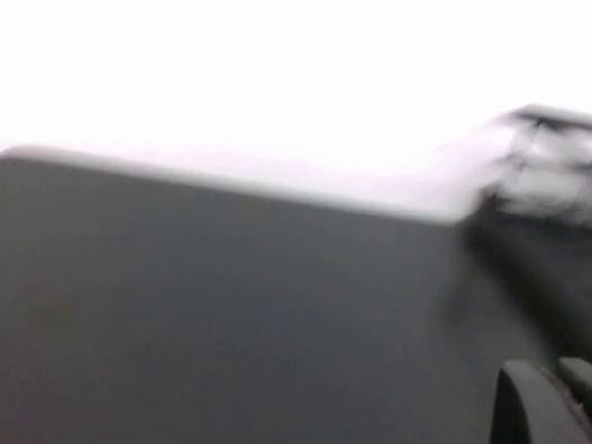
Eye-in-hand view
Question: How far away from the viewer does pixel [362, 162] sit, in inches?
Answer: 26.9 inches

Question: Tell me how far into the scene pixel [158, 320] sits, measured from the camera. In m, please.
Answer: 0.446 metres

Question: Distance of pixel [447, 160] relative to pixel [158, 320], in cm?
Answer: 37.5 centimetres

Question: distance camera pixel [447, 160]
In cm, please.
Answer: 69.9 centimetres

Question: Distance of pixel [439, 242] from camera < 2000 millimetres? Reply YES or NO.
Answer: YES

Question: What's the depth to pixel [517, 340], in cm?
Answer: 54.2 centimetres

